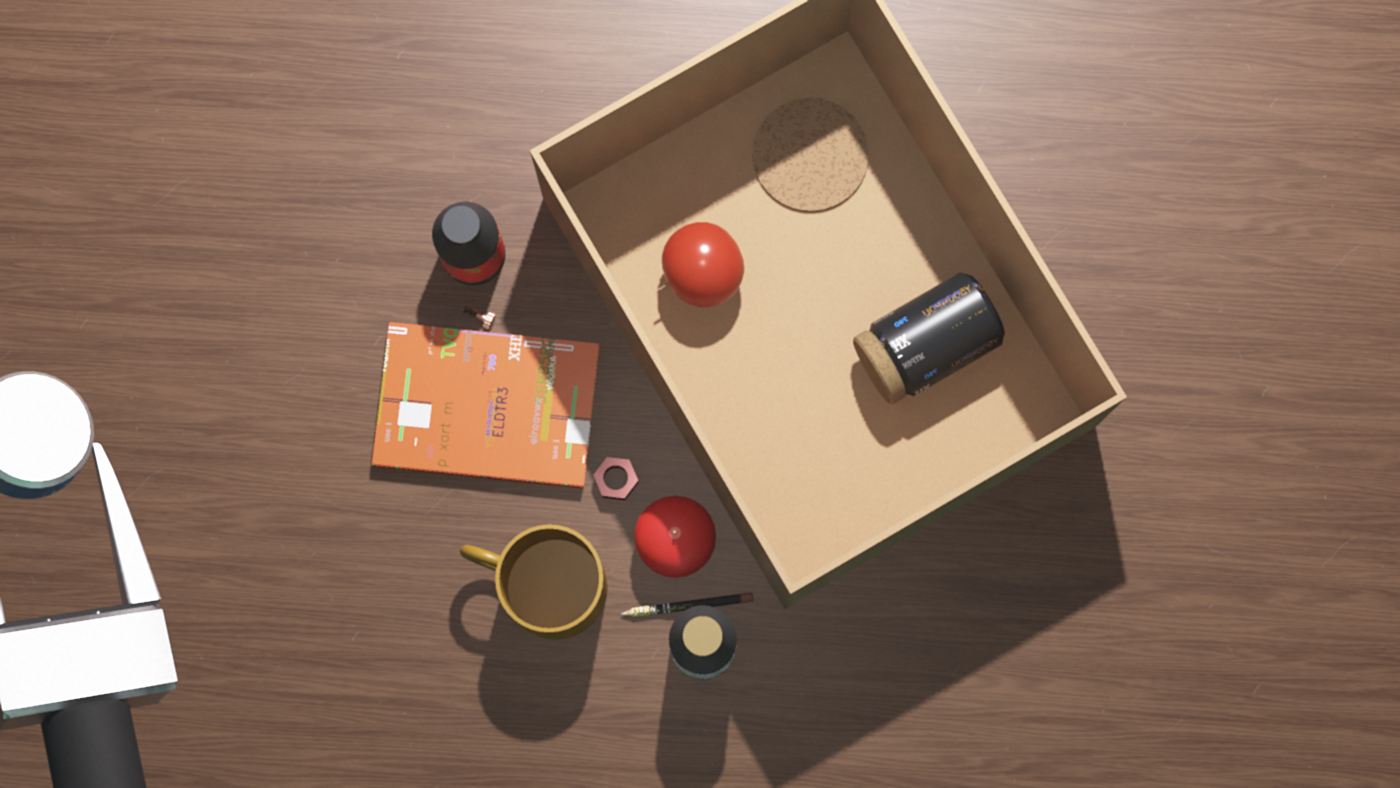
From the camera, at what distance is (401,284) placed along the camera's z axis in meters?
2.282

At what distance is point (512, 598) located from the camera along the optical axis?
2.239m

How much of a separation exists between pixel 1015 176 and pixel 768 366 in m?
0.264

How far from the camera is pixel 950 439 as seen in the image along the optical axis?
2258 mm

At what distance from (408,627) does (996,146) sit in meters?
0.635

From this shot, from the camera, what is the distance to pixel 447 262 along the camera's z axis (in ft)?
7.234

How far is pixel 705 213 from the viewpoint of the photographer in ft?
7.503

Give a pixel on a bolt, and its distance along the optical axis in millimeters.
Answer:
(480, 316), 2267 millimeters

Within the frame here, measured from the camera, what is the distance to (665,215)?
228.7 centimetres

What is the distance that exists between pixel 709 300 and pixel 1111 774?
0.506 metres

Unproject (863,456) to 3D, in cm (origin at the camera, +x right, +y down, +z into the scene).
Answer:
(13.5, 5.2, 225.6)

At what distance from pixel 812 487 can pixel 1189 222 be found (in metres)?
0.389

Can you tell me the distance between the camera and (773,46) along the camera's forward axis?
2.219 m

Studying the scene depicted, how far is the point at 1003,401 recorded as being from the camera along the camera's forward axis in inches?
89.08

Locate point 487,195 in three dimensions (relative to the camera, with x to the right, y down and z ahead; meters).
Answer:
(-0.179, -0.167, 2.293)

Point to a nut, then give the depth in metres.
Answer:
(606, 468), 2.241 metres
